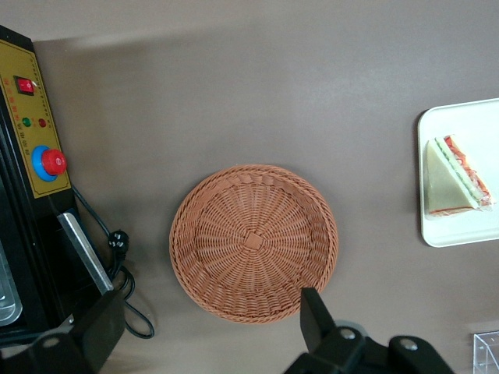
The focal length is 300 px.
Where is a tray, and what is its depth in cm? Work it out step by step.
Position in the image: (459, 234)
Edges: (457, 104), (457, 245)
Size in the image = 245 - 104 = 141 px
Real size: about 26.7 cm
Depth = focal length * real size / size in the image = 300 * 26.7 / 141 = 56.8 cm
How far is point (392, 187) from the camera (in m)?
0.57
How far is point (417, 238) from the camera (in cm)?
58.7
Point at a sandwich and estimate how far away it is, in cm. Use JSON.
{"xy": [456, 176], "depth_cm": 49.6}
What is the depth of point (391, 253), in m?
0.59
